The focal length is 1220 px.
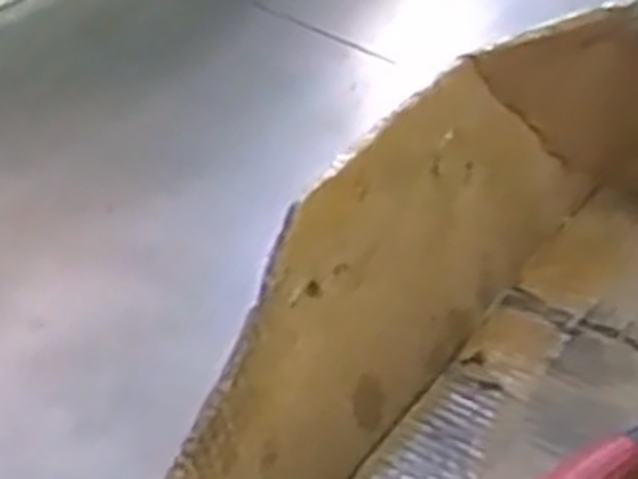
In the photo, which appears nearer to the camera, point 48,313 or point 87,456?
point 87,456

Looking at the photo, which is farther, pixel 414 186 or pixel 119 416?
pixel 119 416

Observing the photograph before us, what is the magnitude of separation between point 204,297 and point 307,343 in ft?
4.106

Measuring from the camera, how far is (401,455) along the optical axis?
66.6 centimetres

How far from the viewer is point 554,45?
773 millimetres

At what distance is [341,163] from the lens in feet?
2.095

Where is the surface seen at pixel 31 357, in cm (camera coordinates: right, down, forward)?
(-41.6, 17.1, 175.0)

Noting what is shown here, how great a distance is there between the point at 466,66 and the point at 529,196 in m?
0.121

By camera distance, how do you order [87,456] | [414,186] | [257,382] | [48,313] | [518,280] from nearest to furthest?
1. [257,382]
2. [414,186]
3. [518,280]
4. [87,456]
5. [48,313]

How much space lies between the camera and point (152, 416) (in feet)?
5.496

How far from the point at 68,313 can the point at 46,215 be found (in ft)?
0.793

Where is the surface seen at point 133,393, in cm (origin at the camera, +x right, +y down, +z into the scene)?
(-26.0, 21.6, 169.9)

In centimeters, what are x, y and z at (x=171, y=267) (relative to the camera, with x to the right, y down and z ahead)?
(-23.2, 4.4, 191.5)

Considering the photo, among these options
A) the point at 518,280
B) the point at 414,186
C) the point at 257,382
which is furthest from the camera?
the point at 518,280

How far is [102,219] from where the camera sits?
1.999 m

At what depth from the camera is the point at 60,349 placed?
1.749 metres

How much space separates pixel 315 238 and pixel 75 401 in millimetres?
1146

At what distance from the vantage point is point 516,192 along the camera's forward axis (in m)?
0.768

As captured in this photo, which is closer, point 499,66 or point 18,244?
point 499,66

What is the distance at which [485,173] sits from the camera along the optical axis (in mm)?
738

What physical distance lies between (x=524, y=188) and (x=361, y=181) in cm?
16.8

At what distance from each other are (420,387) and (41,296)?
121.1 cm

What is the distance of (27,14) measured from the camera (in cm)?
243.0
